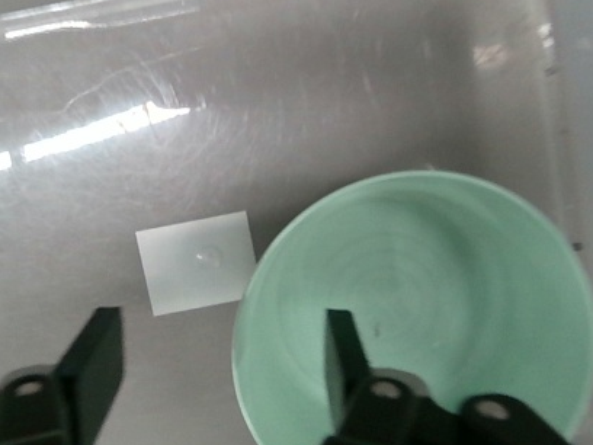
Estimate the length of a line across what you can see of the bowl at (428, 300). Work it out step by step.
Physical size ≈ 12.4 cm
Edge pixels: (233, 346), (592, 288)
Apparent size = sqrt((592 - 233)^2 + (346 - 288)^2) = 364 px
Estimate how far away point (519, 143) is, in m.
0.23
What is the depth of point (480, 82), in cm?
22.4
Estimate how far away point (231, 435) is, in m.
0.24
